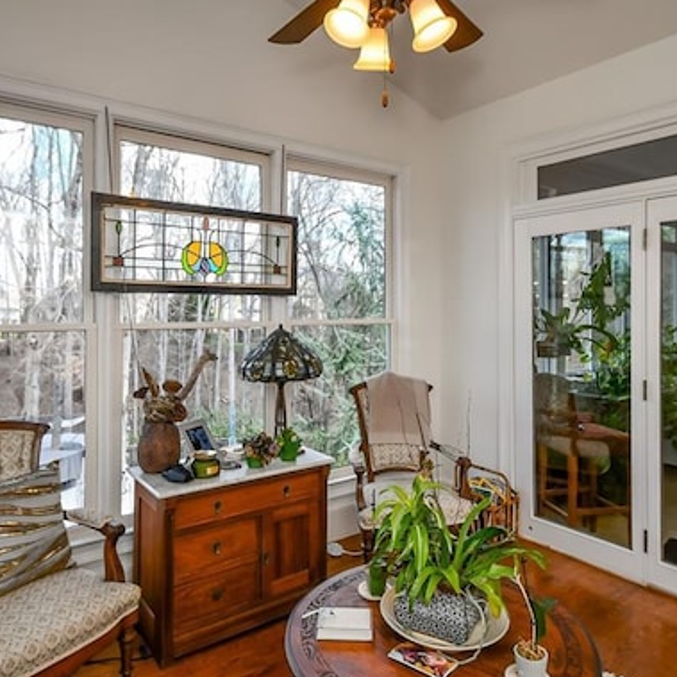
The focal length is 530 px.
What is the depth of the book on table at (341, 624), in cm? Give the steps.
Endpoints: (316, 625), (372, 625)
True size: about 17.5 cm
Size in the image = 372 - 316 = 56 px
Distance from the camera = focal length * true size / size in the image = 530 * 17.5 / 56 = 165.6 cm
